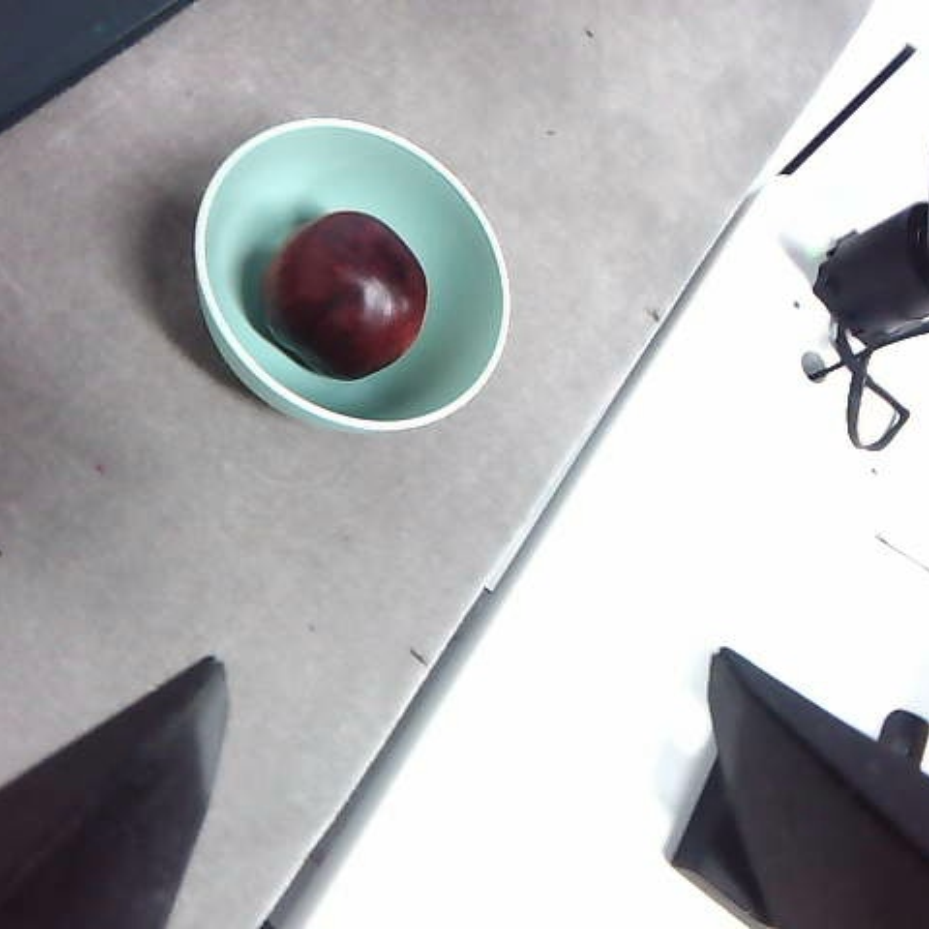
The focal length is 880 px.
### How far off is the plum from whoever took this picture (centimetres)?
31.5

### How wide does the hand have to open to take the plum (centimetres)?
5.7

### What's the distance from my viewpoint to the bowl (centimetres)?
34.4

